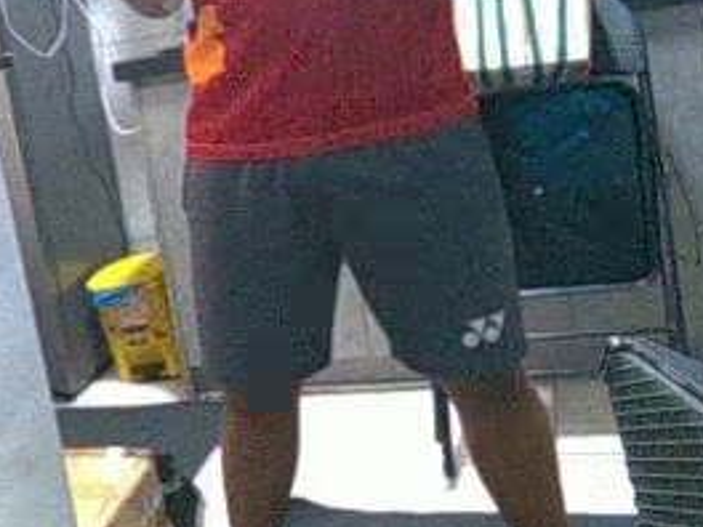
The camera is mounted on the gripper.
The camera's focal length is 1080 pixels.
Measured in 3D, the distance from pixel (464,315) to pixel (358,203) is 0.18 meters.
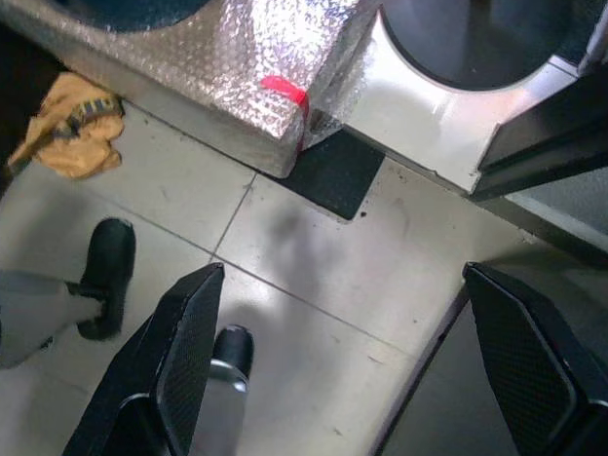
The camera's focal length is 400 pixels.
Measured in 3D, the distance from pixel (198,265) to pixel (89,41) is 0.36 meters.
